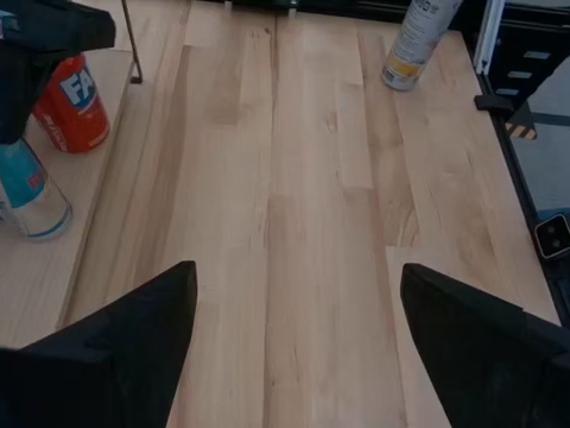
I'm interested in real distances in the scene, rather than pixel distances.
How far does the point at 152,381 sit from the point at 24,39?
22.5 cm

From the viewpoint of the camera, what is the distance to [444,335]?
0.088m

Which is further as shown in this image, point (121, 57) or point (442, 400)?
point (121, 57)

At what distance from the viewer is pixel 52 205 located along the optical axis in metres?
0.338

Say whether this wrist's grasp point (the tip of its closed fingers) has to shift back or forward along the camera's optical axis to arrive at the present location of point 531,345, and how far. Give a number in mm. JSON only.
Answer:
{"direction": "back", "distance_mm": 46}

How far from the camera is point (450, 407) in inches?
3.40

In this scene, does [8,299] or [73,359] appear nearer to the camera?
[73,359]

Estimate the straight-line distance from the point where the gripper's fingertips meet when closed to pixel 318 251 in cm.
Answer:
33.7

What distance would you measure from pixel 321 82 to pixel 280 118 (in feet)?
0.330

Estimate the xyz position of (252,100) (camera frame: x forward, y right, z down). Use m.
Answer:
(0.547, -0.047, -0.161)

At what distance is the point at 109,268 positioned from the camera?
0.398 meters

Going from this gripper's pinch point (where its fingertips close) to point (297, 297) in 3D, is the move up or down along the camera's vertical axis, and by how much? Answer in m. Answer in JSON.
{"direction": "down", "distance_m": 0.070}

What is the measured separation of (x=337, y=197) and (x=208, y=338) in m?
0.228

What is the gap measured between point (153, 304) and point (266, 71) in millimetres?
557

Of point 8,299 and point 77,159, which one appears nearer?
point 8,299

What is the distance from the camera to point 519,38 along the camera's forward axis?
70.5 centimetres

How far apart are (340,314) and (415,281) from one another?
1.057 feet

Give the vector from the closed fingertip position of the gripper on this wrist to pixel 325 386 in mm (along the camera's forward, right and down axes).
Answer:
(262, 32, 148)

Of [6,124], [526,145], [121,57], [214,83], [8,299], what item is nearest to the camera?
[6,124]

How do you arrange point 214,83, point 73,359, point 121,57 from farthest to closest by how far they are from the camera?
point 214,83 → point 121,57 → point 73,359

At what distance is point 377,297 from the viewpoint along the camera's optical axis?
426 mm

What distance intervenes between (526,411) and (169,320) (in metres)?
0.068

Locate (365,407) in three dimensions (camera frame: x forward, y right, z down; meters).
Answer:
(0.368, 0.077, 0.186)

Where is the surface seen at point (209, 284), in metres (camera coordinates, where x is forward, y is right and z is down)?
(0.405, -0.080, 0.075)

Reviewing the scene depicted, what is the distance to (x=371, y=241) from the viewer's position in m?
0.460

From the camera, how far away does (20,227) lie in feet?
1.076

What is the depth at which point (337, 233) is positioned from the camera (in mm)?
459
